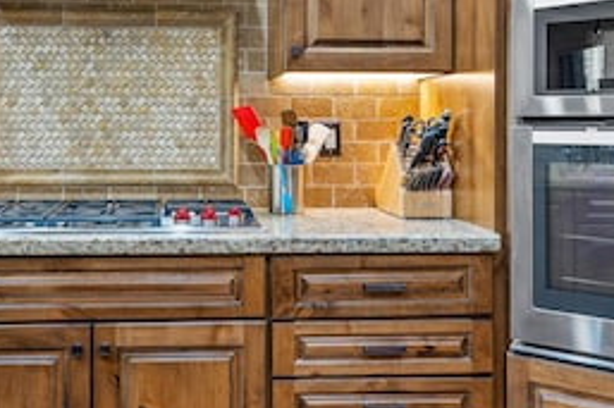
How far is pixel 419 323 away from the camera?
238 cm

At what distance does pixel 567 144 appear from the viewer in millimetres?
2272

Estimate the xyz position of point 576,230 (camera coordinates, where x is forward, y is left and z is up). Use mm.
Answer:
(2297, -678, -60)

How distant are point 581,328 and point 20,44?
6.30 feet

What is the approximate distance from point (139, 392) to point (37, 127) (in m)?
1.06

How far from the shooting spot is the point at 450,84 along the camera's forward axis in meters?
2.75

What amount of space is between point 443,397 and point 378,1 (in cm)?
115

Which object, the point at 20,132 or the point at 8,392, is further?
the point at 20,132

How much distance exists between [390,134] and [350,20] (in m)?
0.55

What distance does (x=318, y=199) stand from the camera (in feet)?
9.85

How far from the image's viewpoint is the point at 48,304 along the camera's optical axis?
221cm

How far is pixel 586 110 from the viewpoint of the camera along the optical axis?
224 cm

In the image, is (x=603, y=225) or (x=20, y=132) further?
(x=20, y=132)

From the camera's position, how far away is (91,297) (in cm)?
223

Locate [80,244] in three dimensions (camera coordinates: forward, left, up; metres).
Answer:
(2.19, 0.59, -0.10)

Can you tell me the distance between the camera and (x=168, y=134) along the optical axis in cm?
292

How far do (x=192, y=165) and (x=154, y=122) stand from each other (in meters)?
0.20

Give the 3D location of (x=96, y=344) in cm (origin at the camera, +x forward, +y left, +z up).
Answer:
(224, 55, -36)

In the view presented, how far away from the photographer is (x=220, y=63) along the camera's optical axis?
2.92 metres

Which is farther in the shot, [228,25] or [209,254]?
[228,25]

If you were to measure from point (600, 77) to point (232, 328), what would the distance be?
3.71ft
